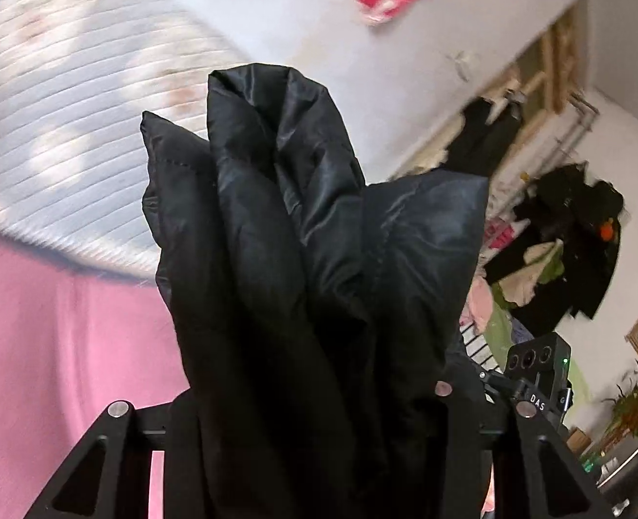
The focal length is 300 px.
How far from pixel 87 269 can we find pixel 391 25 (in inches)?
31.81

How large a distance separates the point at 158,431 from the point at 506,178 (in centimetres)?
192.9

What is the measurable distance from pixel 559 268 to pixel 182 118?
1.736 metres

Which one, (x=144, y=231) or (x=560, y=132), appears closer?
(x=144, y=231)

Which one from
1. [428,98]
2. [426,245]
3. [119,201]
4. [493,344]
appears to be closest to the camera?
[426,245]

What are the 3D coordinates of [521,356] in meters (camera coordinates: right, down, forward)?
(0.226, 0.109, 0.268)

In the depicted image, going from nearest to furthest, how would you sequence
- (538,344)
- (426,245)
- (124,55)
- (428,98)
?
(426,245)
(538,344)
(124,55)
(428,98)

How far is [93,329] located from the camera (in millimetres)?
293

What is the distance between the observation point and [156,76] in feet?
1.141

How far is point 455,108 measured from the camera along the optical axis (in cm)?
87.2

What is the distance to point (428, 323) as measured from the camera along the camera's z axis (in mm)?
93

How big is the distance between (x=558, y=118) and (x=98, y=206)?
231.6 cm

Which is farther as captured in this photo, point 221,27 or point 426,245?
point 221,27

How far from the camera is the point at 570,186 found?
1197 millimetres

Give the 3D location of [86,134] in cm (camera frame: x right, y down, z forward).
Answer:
(-34.5, -18.3, 31.6)

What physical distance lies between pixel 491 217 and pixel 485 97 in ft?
2.484

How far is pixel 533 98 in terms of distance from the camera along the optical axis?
1192 mm

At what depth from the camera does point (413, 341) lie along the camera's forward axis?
8.9 cm

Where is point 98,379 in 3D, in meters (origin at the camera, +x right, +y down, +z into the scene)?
(-0.249, 0.137, 0.252)

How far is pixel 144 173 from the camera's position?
41.0 centimetres

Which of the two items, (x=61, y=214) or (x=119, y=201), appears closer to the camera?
(x=61, y=214)

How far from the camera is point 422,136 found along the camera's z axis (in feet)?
2.957

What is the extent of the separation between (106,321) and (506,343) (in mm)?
1593
